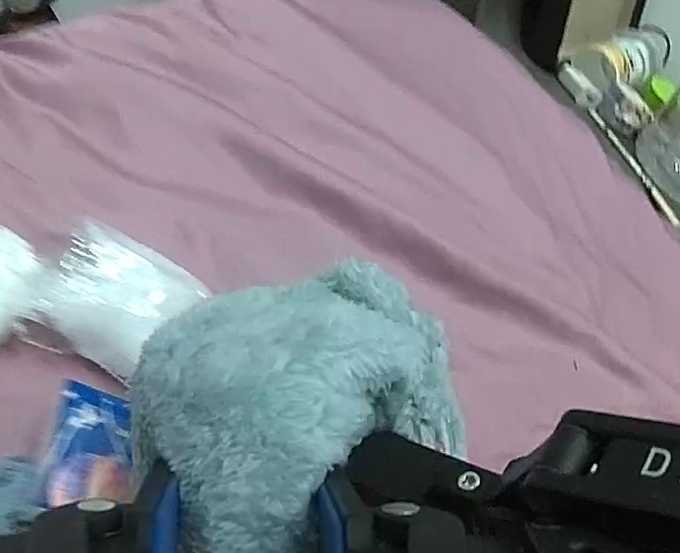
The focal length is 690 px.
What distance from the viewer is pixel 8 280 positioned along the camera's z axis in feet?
0.788

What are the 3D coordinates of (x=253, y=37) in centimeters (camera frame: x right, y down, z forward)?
(-5.3, -15.7, 43.2)

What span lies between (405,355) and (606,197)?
0.405m

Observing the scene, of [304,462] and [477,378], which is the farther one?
[477,378]

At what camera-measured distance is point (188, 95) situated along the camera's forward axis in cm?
36.8

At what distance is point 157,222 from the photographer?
314mm

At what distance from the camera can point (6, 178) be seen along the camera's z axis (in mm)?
292

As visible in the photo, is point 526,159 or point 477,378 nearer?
point 477,378

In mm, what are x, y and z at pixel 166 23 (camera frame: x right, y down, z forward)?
(-106, -161, 406)

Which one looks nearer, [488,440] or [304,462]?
[304,462]

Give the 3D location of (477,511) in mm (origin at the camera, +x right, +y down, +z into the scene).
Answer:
(27, 44, 123)

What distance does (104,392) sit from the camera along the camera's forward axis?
0.232m

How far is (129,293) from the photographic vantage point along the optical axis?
25.9 cm

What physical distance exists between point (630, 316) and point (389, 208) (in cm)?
18.6

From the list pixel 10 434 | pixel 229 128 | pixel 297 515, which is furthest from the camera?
pixel 229 128

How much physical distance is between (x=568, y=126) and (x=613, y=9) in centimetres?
41.0

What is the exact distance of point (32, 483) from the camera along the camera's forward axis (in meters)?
0.205

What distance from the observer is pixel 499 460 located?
0.315 meters

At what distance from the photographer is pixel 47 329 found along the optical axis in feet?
0.819

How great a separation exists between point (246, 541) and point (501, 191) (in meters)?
0.355

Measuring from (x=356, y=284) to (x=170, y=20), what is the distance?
0.318 metres

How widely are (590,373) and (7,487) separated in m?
0.308

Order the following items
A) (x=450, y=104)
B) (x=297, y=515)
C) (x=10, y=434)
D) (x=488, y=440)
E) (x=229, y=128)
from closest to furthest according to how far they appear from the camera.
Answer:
(x=297, y=515)
(x=10, y=434)
(x=488, y=440)
(x=229, y=128)
(x=450, y=104)
